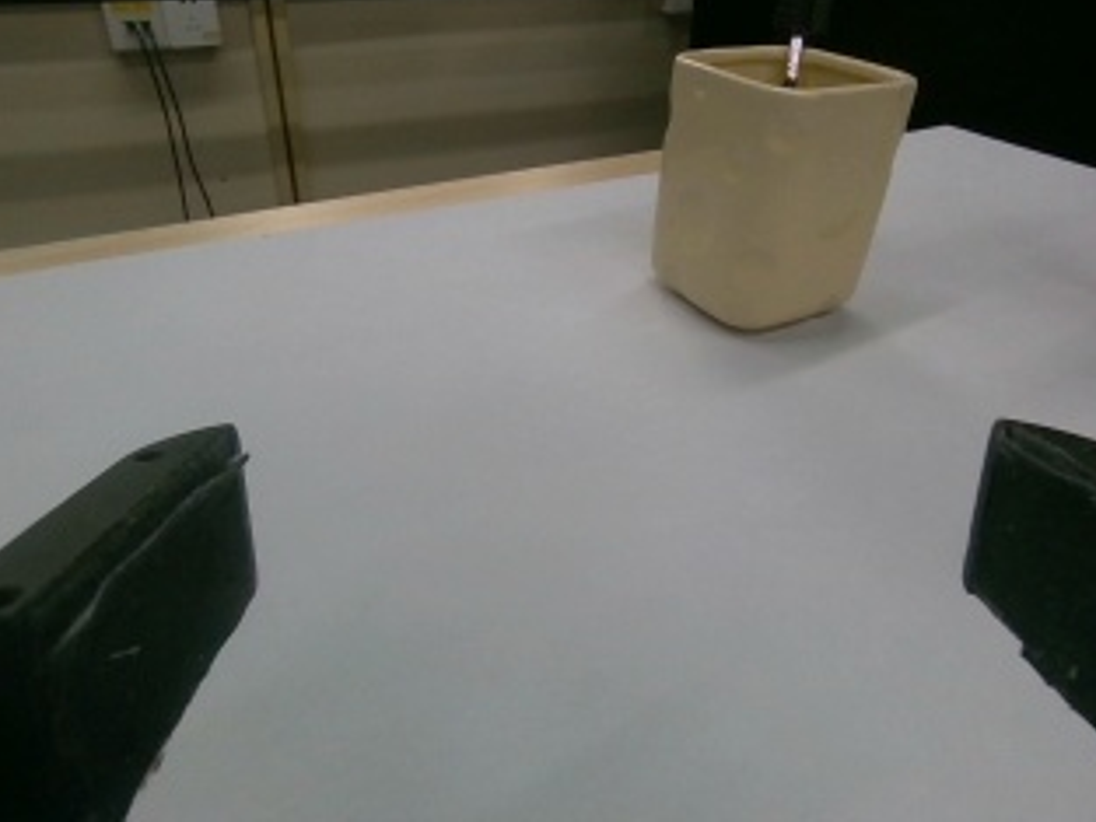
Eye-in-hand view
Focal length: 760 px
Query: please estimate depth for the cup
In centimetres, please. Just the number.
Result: 30
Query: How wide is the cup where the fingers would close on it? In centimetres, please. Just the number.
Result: 10
